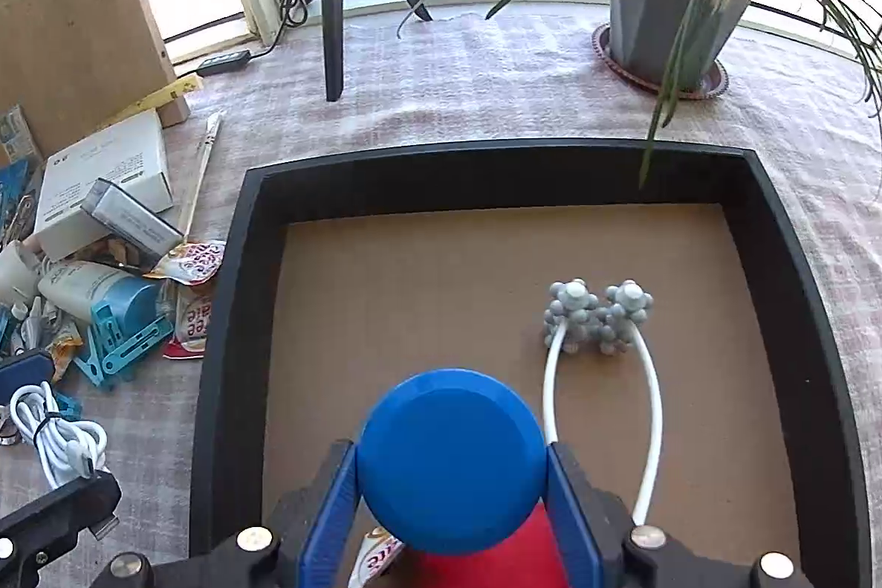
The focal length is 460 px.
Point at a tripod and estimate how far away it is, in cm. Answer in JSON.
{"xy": [331, 22], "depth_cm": 29.0}
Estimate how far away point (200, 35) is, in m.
0.39
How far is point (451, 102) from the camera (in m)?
0.32
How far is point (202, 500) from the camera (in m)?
0.17
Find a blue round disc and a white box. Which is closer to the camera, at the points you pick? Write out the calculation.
Blue round disc: pixel (450, 452), depth ~ 10.3 cm
White box: pixel (124, 153), depth ~ 27.9 cm
Comparison: 10.3 < 27.9
Closer to the camera: blue round disc
